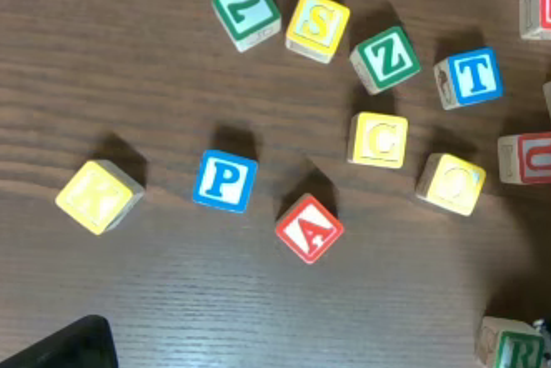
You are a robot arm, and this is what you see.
Question: Should a person facing the camera turn left to look at the yellow block at [380, 130]?
Answer: yes

Question: Which way, right or left, would I slide the gripper in a photo edit to move it away from the blue block at [225, 174]?
Answer: right

Question: If the blue block at [225, 174] is going to bump into the yellow block at [380, 130] by moving sideways, it has to move which way in the picture, right or left?
Answer: right

